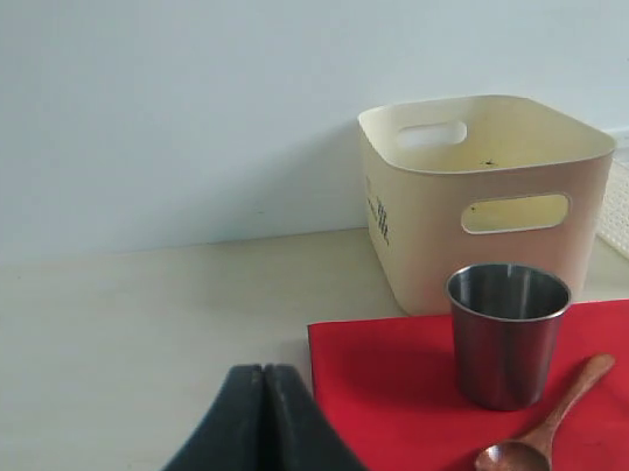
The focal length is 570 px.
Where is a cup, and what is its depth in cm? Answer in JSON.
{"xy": [507, 332], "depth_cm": 34.5}
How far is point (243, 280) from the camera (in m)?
0.603
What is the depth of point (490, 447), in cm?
34.0
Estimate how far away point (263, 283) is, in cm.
59.1
